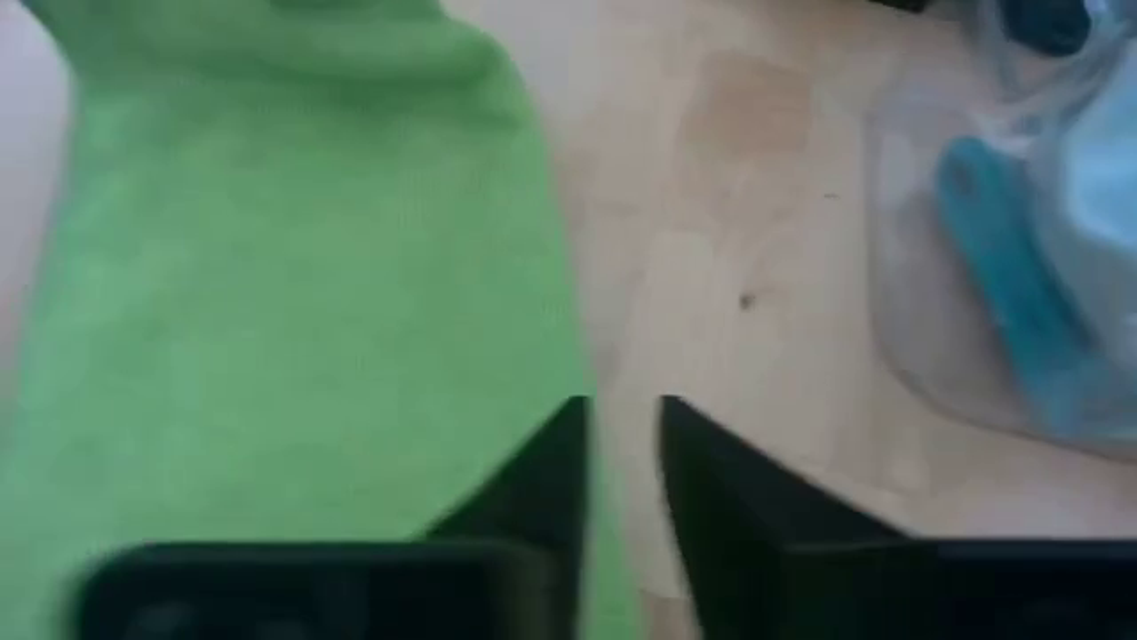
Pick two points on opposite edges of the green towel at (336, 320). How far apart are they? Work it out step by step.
Real span ≈ 14.7 cm
Opposite edges: (27, 320), (576, 320)
Span in the image = 576 - 27 = 549 px
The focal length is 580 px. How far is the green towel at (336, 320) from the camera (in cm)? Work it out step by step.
Distance = focal length · real span / span in the image = 580 · 14.7 / 549 = 15.5 cm
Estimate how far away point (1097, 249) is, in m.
0.144
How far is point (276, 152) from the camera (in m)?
0.184
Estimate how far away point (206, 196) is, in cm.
17.4
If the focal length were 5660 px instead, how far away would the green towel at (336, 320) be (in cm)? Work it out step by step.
Distance = focal length · real span / span in the image = 5660 · 14.7 / 549 = 151.6 cm
